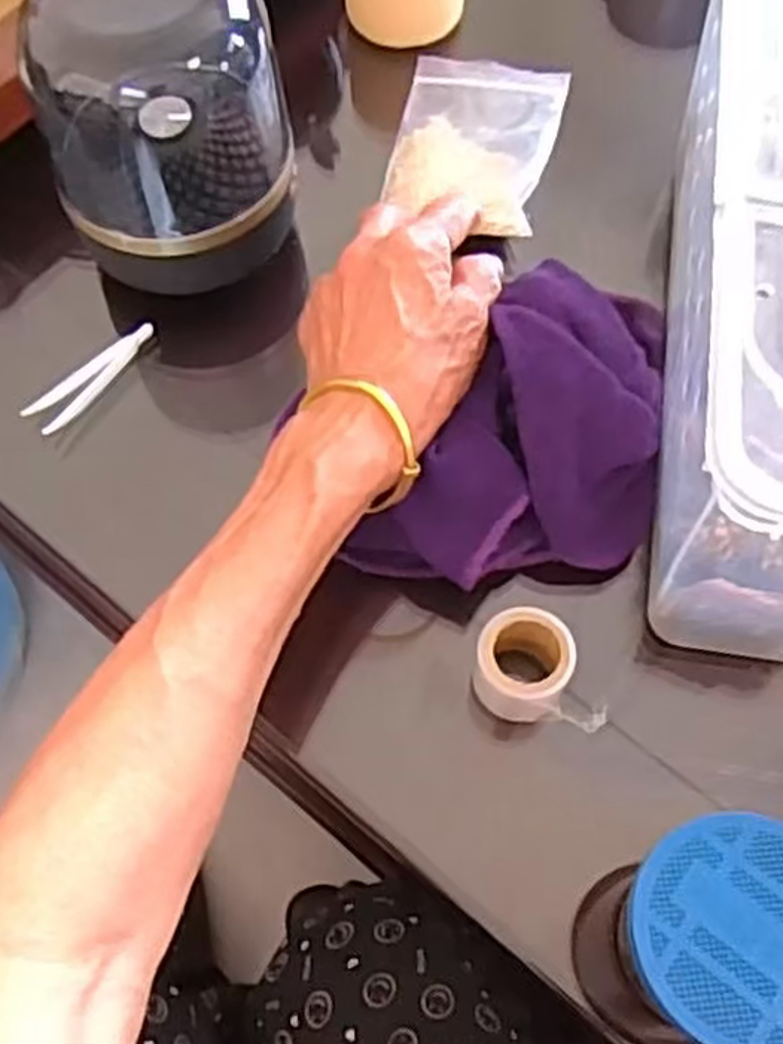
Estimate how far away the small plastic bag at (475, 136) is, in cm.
49.3
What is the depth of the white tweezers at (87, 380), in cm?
45.2
